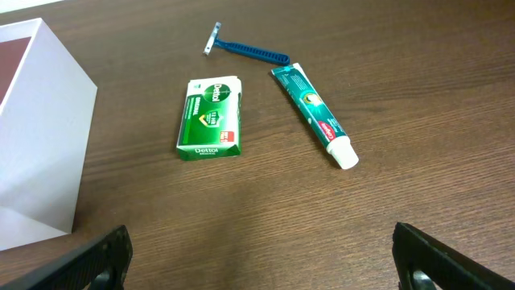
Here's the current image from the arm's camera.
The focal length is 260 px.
### If a cloth were dragged sideways across the view toward the left, which would be the final one it met, the toothpaste tube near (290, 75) or the green packet near (210, 122)?
The green packet

### In a swap of the toothpaste tube and the green packet near (210, 122), is the green packet near (210, 122)'s trip across the image toward the right or left?
Right

### If a horizontal line sweeps up the photo from its bottom edge, which would it touch first, the green packet near (210, 122) or the toothpaste tube?
The green packet

